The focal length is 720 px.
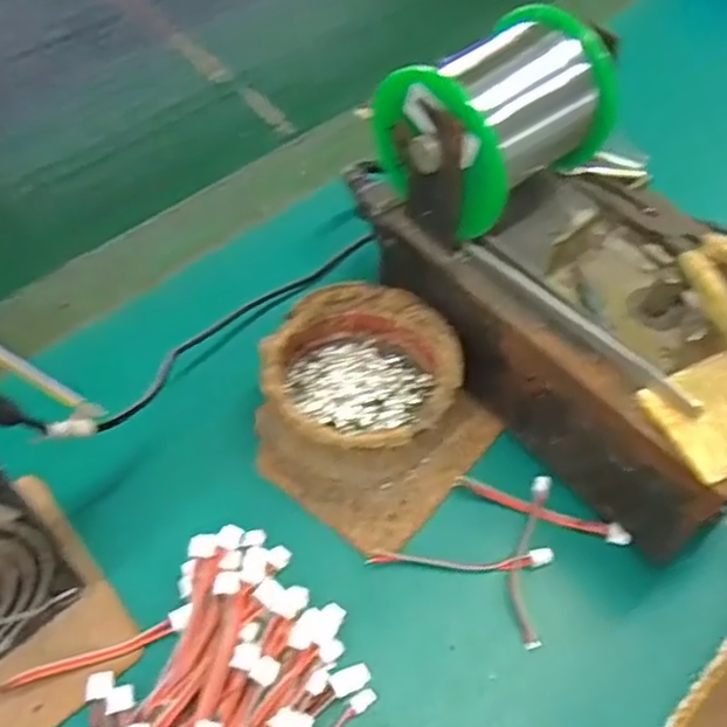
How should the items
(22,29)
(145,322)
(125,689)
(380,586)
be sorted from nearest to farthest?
1. (125,689)
2. (380,586)
3. (145,322)
4. (22,29)

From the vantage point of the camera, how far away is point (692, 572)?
308 millimetres

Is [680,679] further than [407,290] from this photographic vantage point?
No

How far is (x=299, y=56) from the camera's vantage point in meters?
0.53

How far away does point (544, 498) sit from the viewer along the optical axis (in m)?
0.32

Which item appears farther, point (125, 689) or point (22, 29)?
point (22, 29)

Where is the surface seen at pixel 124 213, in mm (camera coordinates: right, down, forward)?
(-149, -93, 450)

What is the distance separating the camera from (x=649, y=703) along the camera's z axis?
0.911 feet

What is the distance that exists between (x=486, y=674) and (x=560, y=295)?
15.1cm

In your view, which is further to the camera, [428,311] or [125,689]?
[428,311]

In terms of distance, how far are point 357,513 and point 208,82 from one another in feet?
1.07

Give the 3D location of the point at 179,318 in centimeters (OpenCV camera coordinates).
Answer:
(-9.4, -2.3, 37.1)

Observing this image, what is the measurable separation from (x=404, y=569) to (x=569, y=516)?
0.08 metres

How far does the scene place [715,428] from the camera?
0.856 ft

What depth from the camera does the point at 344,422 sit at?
1.088 feet

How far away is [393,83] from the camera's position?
0.912ft

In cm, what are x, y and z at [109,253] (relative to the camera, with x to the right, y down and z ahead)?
(-13.5, -5.9, 38.4)

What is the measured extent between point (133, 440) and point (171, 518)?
0.04 metres

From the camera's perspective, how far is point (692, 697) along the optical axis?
0.28m

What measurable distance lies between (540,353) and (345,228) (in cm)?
15.7

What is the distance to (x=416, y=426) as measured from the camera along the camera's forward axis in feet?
0.98

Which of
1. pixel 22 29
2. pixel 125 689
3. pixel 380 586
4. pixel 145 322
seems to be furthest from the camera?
pixel 22 29

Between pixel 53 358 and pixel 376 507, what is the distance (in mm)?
171
